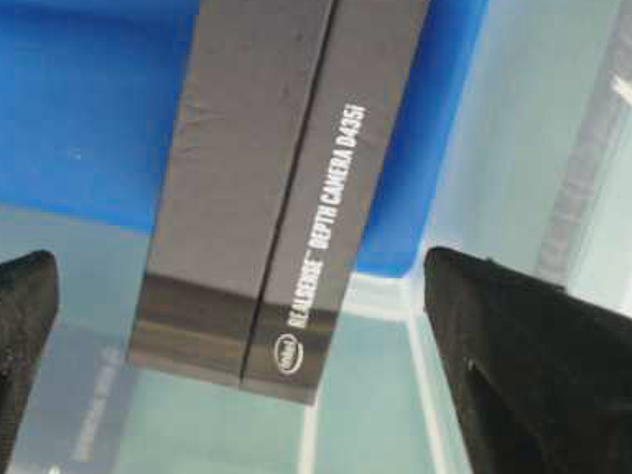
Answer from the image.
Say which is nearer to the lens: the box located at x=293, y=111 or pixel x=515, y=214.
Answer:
Going with the box located at x=293, y=111.
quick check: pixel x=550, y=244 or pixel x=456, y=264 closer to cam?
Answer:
Pixel x=456, y=264 is in front.
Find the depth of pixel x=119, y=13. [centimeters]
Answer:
About 33.9 cm from the camera.
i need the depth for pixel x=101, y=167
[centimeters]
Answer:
It's roughly 35.6 cm from the lens.
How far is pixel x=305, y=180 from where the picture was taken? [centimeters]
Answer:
Maybe 26.3 cm.
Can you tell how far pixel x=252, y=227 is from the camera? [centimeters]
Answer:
26.8 cm.
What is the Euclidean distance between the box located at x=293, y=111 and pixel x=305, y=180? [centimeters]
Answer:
Around 1.8 cm.
